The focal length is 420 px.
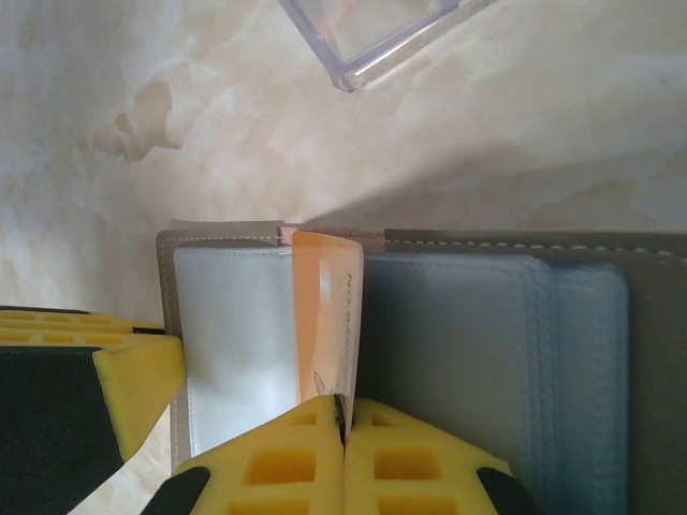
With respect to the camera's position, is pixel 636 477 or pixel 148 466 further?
pixel 148 466

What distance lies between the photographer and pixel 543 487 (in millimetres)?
74

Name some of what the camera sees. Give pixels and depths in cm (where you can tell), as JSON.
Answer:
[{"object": "thin orange-gold plastic credit card", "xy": [325, 311], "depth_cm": 9.9}, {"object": "small clear plastic box", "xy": [376, 38]}]

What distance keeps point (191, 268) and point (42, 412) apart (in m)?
0.058

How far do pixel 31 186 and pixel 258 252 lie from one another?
183 millimetres

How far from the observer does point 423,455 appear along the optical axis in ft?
0.229

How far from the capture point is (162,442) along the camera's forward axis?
0.180 m

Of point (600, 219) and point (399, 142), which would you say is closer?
point (600, 219)

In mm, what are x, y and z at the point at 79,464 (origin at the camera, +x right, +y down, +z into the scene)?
(-73, 56, 116)

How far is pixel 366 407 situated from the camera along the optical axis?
0.279 ft

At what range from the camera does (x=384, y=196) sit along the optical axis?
0.343 feet

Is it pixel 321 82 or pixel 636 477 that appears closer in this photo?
pixel 636 477

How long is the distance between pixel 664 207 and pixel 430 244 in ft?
0.146

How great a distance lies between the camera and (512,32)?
0.084 meters

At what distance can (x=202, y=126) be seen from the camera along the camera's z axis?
5.56 inches

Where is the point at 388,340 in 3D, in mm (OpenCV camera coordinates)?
(10, 17, 94)

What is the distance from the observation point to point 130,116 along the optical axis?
166mm

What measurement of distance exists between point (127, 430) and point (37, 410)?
24mm
